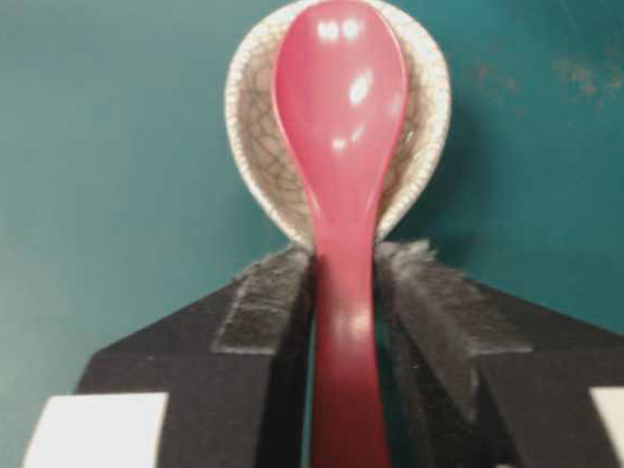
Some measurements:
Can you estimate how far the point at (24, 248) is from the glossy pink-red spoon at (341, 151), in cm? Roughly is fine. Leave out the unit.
9
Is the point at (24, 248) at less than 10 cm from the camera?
nope
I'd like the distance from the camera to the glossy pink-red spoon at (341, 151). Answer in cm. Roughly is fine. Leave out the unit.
18
